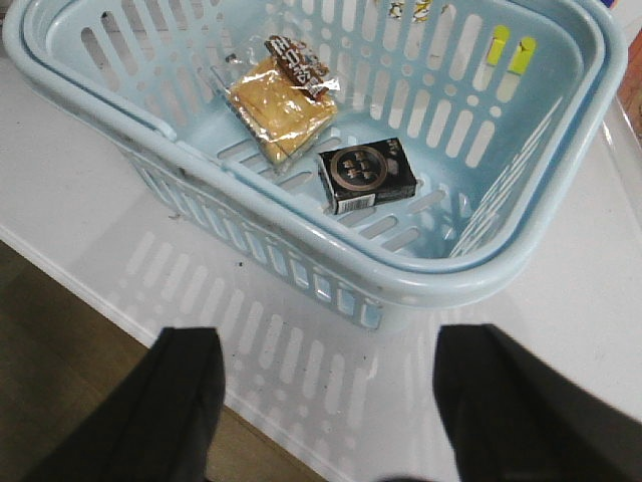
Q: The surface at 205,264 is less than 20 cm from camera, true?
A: nope
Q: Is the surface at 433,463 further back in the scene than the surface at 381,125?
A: nope
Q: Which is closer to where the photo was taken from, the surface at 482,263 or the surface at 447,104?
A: the surface at 482,263
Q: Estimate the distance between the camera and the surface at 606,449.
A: 6.9 cm
